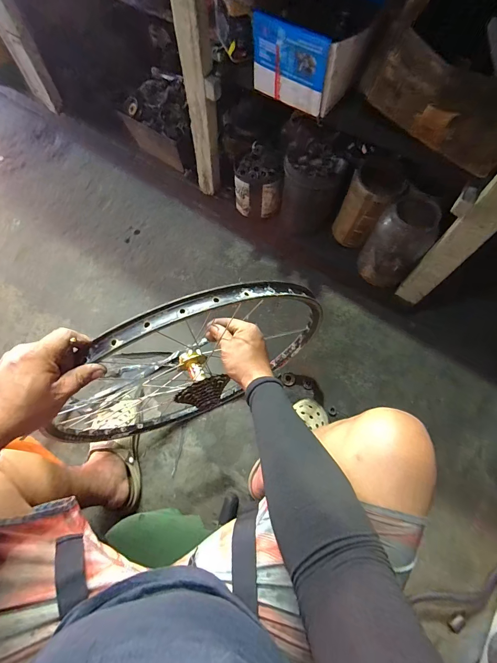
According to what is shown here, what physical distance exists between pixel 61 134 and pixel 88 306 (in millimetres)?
813

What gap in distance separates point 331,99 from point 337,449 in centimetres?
70.3

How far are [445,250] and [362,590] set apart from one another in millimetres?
704

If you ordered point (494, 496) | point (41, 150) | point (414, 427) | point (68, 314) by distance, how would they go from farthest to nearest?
point (41, 150), point (68, 314), point (494, 496), point (414, 427)

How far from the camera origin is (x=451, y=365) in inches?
37.35

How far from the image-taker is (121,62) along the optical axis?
3.679 ft

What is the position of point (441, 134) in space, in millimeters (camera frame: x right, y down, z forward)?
(354, -362, 591)

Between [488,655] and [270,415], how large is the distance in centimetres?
67.7

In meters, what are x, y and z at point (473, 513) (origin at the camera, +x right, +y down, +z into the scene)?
(0.572, 0.463, 0.818)

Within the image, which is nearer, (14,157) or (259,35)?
(259,35)

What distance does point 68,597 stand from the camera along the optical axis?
1.245 feet

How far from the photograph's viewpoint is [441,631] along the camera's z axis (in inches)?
28.63

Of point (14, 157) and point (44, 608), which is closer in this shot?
point (44, 608)

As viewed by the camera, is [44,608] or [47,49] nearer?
[44,608]

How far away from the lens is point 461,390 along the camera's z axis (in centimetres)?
92.3

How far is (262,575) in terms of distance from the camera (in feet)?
1.308

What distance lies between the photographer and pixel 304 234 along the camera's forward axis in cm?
103.0

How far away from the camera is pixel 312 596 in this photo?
29.9 cm

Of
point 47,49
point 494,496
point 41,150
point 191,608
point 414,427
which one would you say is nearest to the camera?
point 191,608

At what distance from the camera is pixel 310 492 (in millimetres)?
350

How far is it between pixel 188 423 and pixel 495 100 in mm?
934

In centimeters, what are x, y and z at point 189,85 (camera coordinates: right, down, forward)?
(-14.5, -60.5, 79.1)

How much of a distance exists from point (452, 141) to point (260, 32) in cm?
43.4
